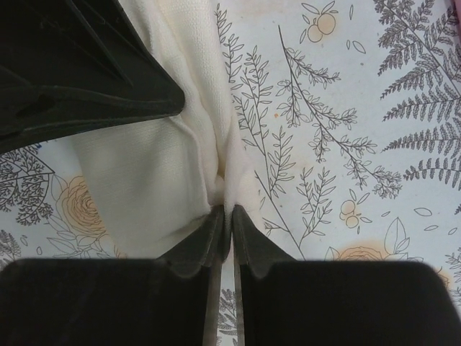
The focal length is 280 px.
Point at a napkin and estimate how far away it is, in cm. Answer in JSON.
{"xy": [144, 173], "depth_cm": 14.2}
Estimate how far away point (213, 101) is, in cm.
14.1
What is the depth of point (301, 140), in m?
0.16
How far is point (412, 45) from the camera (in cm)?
15.2
